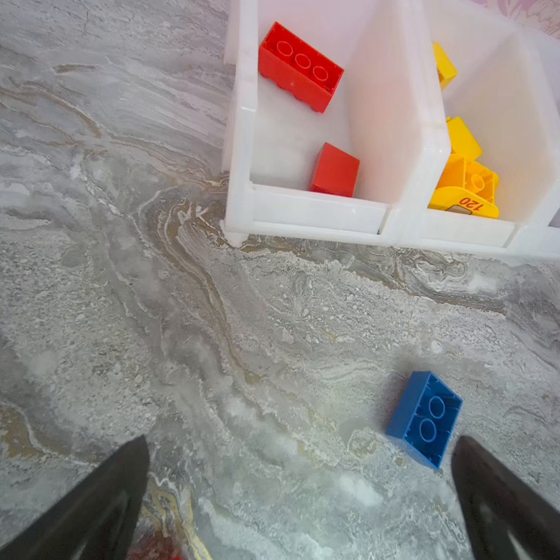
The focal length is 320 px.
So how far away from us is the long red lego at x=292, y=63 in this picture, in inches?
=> Estimated at 9.7 in.
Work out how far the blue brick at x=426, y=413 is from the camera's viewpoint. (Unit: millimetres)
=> The blue brick at x=426, y=413 sits about 210 mm away.
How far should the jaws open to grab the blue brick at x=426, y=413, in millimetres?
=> Maybe 38 mm.
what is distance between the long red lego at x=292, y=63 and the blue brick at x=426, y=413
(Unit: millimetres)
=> Looks like 260 mm.
